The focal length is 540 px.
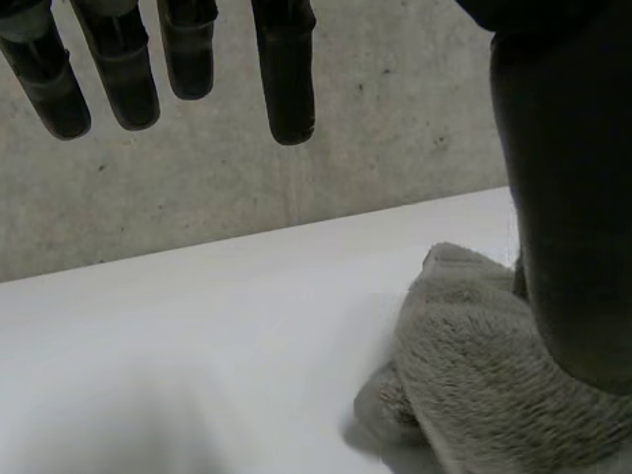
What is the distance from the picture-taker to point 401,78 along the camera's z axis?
66.8 cm

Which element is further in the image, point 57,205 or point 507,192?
point 507,192

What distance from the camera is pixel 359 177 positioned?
0.674m

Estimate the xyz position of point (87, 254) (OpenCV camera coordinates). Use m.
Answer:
(-0.246, 0.019, 0.564)

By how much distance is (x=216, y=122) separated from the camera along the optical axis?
0.590m

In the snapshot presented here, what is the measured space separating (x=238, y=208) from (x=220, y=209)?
0.021 meters

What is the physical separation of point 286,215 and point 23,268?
0.294 metres

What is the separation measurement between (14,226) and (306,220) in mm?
322

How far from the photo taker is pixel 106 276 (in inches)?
21.07

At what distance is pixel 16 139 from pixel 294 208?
0.304m

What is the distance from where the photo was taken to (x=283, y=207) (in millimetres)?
642

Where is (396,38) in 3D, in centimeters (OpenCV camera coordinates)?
(9.4, -23.5, 65.3)

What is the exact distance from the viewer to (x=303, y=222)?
25.87 inches

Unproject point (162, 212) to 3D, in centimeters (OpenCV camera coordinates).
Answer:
(-17.0, -2.7, 58.7)

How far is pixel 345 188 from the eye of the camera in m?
0.671

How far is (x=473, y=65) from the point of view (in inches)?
27.73

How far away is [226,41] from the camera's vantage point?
0.576 m

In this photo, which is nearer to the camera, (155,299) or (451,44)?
(155,299)

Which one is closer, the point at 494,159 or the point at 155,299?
the point at 155,299

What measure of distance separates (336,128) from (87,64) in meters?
0.280

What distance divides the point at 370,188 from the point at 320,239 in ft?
0.400
